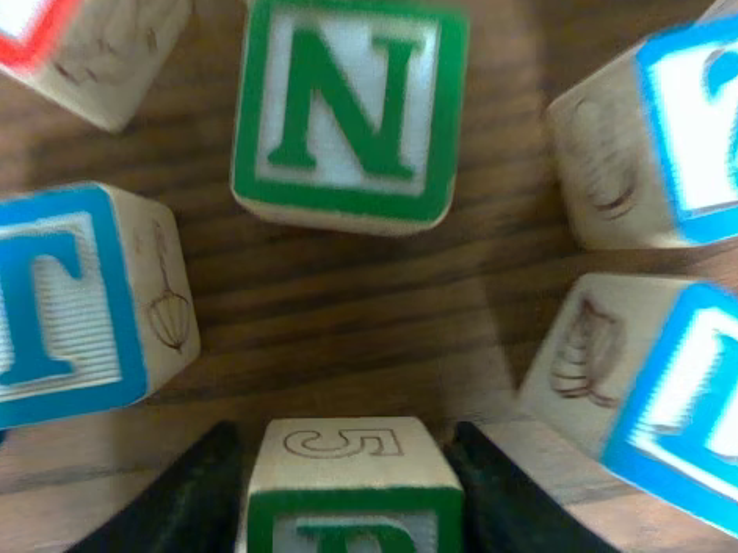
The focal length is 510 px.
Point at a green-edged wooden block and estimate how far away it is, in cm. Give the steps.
Pixel: (354, 489)
Edges: (251, 485), (459, 485)
Apparent span = 459 - 251 = 208 px
Real span ≈ 2.9 cm
Distance from the camera = focal length × real span / apparent span = 510 × 2.9 / 208 = 7.1 cm
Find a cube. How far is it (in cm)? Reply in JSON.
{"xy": [682, 383], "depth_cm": 7.1}
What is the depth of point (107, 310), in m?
0.068
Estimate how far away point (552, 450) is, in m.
0.102
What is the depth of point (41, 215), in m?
0.067
